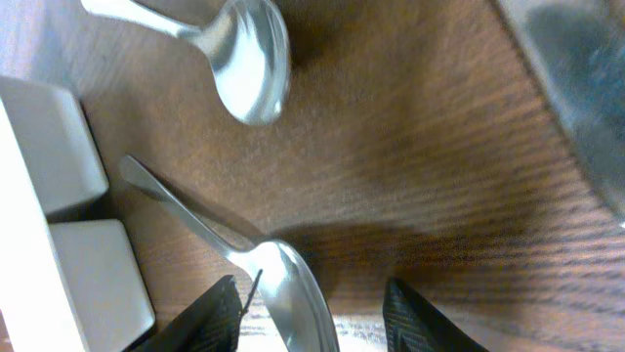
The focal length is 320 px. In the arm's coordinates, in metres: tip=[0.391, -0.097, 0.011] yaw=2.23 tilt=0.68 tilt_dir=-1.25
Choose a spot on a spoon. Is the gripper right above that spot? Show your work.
Spoon: pixel (241, 42)
Going straight down, the gripper lands at: (346, 263)
Offset right in the image ~ -0.037 m
Offset up in the image ~ 0.075 m
Image right, in the arm's axes = (cos(yaw), sin(yaw)) = (cos(2.23), sin(2.23)) = (-0.612, 0.790)
Image up, in the arm's axes = (-sin(yaw), cos(yaw)) = (-0.790, -0.612)
Move = offset right * image right + offset up * image up = -0.037 * (-0.612, 0.790) + 0.075 * (-0.790, -0.612) = (-0.037, -0.075) m
Goal = tip + move = (0.391, -0.097) + (-0.037, -0.075) = (0.354, -0.172) m
Distance to move = sqrt((-0.037)**2 + (-0.075)**2) = 0.084 m
Lined up (within 0.02 m)? 0.084 >= 0.02, so no
